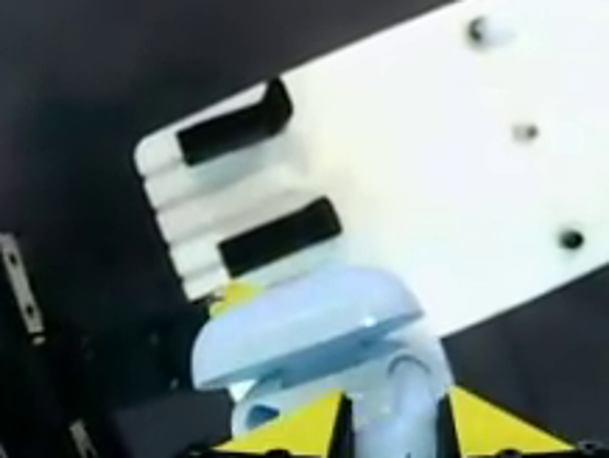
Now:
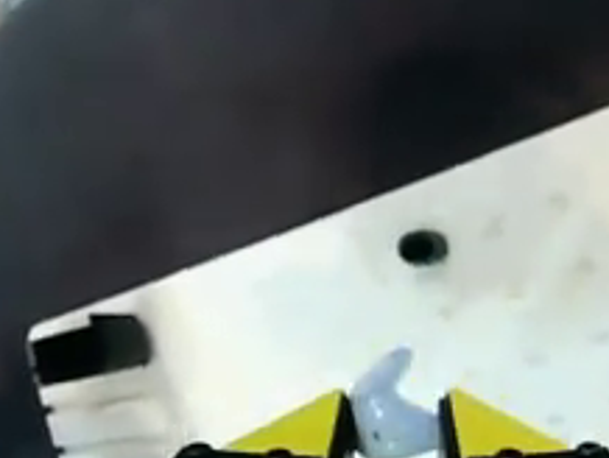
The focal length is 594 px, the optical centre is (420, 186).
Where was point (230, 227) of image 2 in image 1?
[341, 34]
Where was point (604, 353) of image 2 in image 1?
[581, 82]
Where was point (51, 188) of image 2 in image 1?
[154, 28]
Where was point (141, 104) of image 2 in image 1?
out of view
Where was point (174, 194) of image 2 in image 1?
[290, 17]
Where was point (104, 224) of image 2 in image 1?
[220, 46]
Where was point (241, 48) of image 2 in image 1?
out of view
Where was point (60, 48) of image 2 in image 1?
out of view
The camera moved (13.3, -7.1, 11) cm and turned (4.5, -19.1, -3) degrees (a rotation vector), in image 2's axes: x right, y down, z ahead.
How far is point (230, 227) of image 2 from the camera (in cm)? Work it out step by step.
In image 1: (341, 34)
Lens distortion: too large to triangulate
Estimated depth ≈ 20.1 cm
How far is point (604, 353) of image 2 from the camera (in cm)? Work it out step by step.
In image 1: (581, 82)
Lens distortion: too large to triangulate
Estimated depth ≈ 15.1 cm
